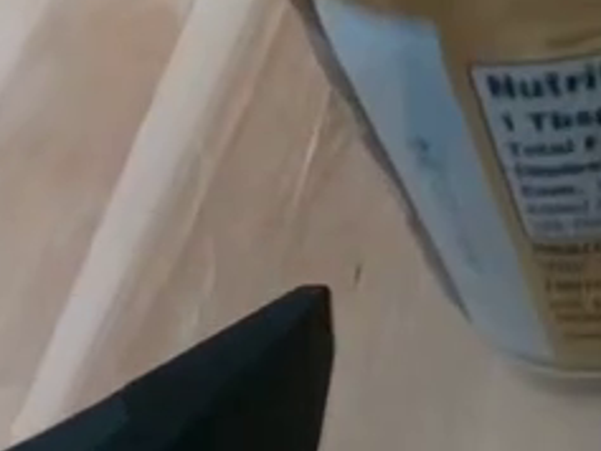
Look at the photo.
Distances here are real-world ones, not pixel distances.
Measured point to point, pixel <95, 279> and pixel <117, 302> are 0.3 in apart.
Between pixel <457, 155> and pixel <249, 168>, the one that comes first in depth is pixel <457, 155>.
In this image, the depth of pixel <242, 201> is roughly 7.0 in.
